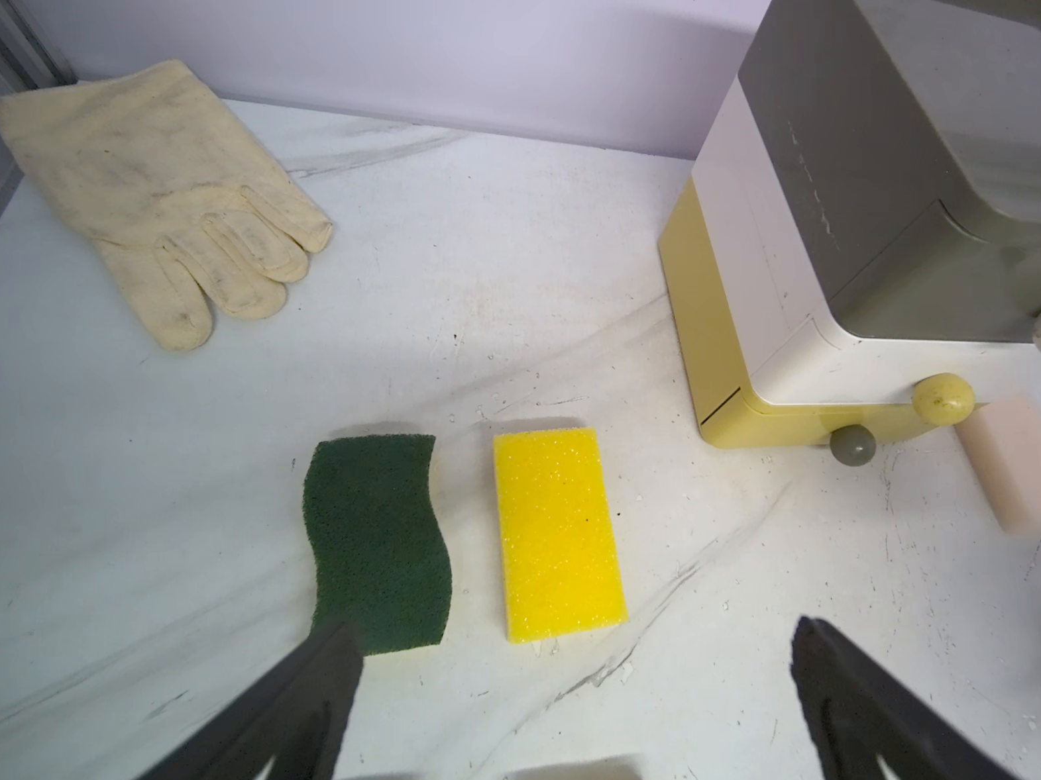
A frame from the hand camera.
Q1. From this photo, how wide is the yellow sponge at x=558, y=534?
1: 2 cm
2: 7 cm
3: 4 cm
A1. 2

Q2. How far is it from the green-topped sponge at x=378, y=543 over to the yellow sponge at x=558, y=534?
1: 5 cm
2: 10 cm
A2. 2

